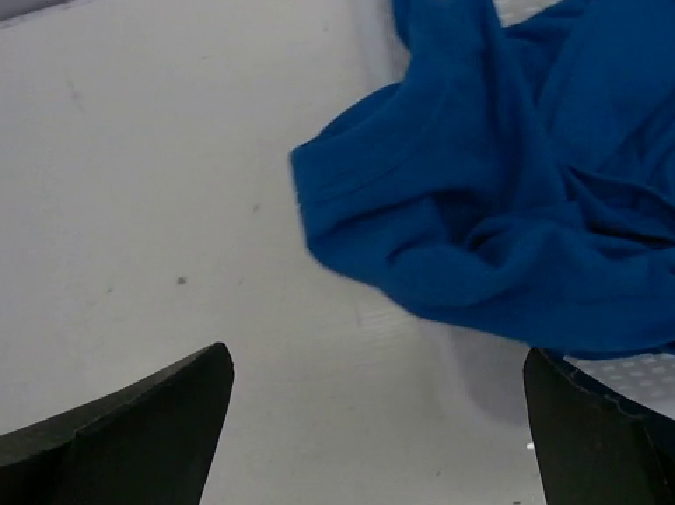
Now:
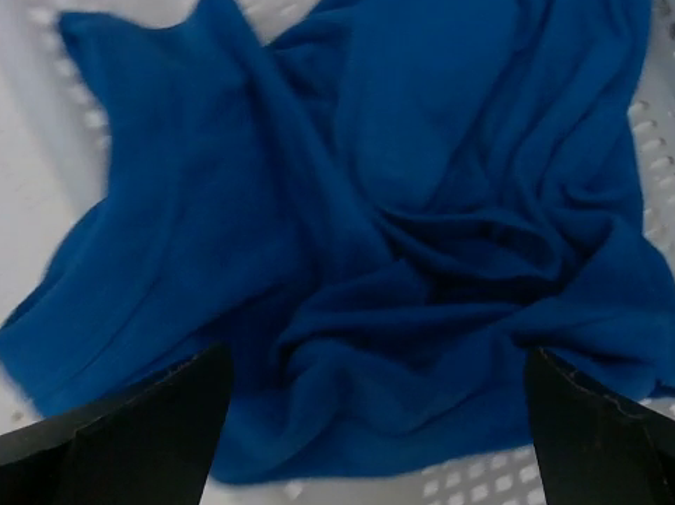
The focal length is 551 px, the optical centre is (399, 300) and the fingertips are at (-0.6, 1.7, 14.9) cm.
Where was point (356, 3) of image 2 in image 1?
[576, 16]
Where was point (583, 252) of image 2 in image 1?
out of view
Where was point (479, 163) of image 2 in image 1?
[638, 155]
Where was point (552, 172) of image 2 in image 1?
out of view
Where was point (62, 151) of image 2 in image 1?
[370, 46]
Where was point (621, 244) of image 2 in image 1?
out of view
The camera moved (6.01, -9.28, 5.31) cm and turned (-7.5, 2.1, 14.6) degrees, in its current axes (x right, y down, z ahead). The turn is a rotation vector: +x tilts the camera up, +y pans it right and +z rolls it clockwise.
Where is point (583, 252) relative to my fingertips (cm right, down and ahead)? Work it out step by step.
In image 1: out of view, so can't triangulate
Depth ≈ 24.4 cm
Right of the camera = (x − centre x) × depth ÷ focal length = (583 − 399) × 24.4 ÷ 551 = 8.1 cm
Down from the camera = (y − centre y) × depth ÷ focal length = (252 − 300) × 24.4 ÷ 551 = -2.1 cm
Offset = (right, down, depth) − fingertips = (8.1, -2.1, 24.4) − (-0.6, 1.7, 14.9) = (8.7, -3.8, 9.5) cm
Between the fingers? no
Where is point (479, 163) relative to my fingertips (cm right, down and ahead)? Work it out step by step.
In image 1: (638, 155)
Lens distortion: small
With the camera's turn undone = (638, 155) rotated by (7.5, -2.1, -14.6) degrees = (571, 22)
Parallax in y = 22 − 163 = -141 px
Pixels from centre = 22 − 300 = -278 px
Depth = (focal length × move down − pixels from centre × move ahead) ÷ parallax = (551 × (-9.28) − (-278) × 5.31) ÷ (-141) = (-5113.28 − (-1476.18)) ÷ (-141) = -3637.1 ÷ (-141) = 25.8 cm
Right of the camera = (x − centre x) × depth ÷ focal length = (479 − 399) × 25.8 ÷ 551 = 3.7 cm
Down from the camera = (y − centre y) × depth ÷ focal length = (163 − 300) × 25.8 ÷ 551 = -6.4 cm
Offset = (right, down, depth) − fingertips = (3.7, -6.4, 25.8) − (-0.6, 1.7, 14.9) = (4.3, -8.1, 10.9) cm
Between the fingers? no
